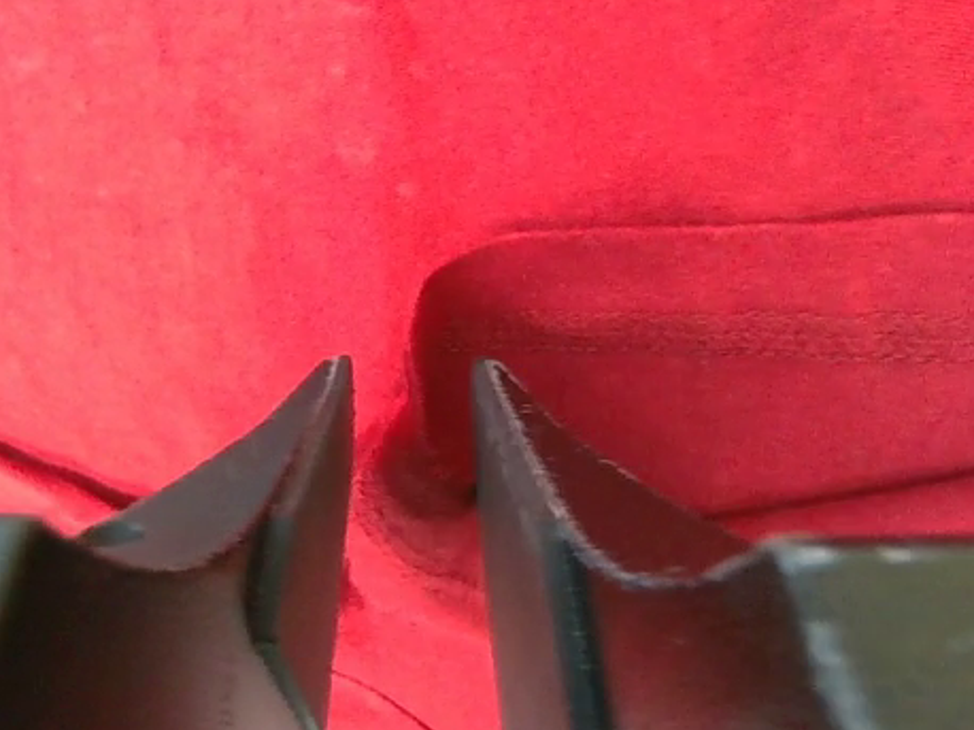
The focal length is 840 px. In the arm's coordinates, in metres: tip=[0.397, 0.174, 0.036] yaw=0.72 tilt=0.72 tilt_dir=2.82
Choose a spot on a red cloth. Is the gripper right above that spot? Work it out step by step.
Red cloth: pixel (132, 69)
Where the gripper would land: (449, 345)
Error right in the image ≈ -0.074 m
Error up in the image ≈ 0.053 m
Image right, in the arm's axes = (cos(yaw), sin(yaw)) = (cos(0.72), sin(0.72)) = (0.752, 0.659)
Image up, in the arm's axes = (-sin(yaw), cos(yaw)) = (-0.659, 0.752)
Move = error right · image right + error up · image up = -0.074 · (0.752, 0.659) + 0.053 · (-0.659, 0.752) = (-0.091, -0.009) m
New position = tip + move = (0.397, 0.174) + (-0.091, -0.009) = (0.306, 0.165) m
Distance to move = √((-0.091)² + (-0.009)²) = 0.091 m
Lined up (within 0.02 m)? 0.091 ≥ 0.02, so no
